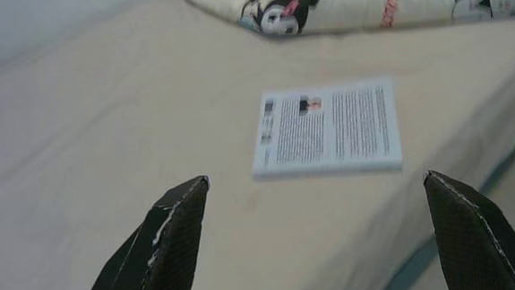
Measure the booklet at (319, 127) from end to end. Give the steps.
Real size ≈ 19.8 cm
Edges: (258, 131), (397, 123)
Size in pixels = √((397 − 258)² + (131 − 123)²) = 139 px
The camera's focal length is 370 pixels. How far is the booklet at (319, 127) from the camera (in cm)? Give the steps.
Distance from the camera = focal length × real size ÷ size in pixels = 370 × 19.8 ÷ 139 = 52.7 cm
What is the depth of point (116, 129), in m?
0.65
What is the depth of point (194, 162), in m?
0.56
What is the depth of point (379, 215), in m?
0.45
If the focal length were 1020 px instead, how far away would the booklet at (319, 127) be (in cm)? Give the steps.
Distance from the camera = focal length × real size ÷ size in pixels = 1020 × 19.8 ÷ 139 = 145.3 cm
